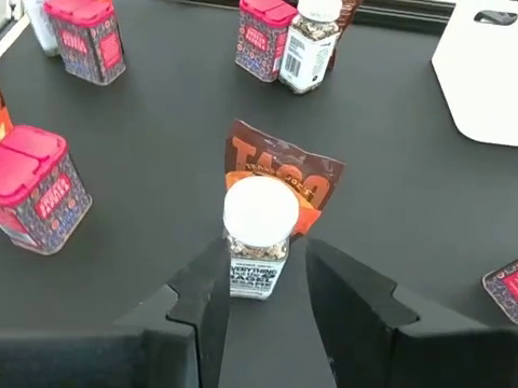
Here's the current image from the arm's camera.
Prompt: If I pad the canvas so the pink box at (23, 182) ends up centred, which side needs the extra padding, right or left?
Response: left

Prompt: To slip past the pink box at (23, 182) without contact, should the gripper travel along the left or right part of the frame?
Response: right

